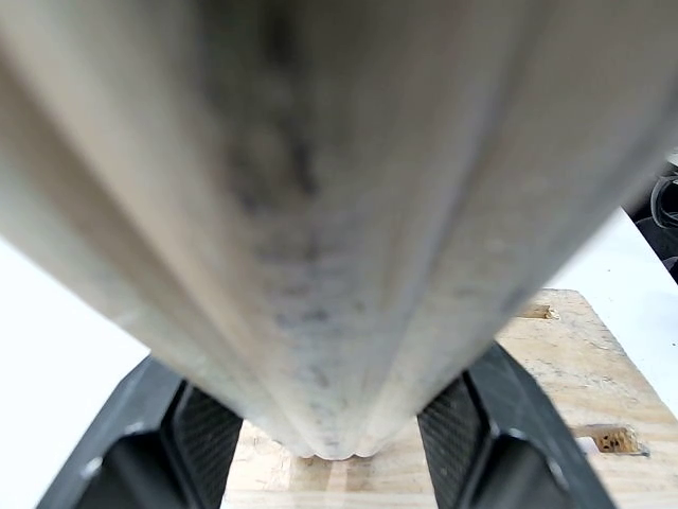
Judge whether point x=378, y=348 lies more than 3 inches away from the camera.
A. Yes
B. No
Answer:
B.
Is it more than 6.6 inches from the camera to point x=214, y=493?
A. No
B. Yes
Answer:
A.
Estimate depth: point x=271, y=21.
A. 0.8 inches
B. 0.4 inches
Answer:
A.
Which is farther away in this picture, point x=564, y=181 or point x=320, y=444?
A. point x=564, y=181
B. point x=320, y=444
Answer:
B.
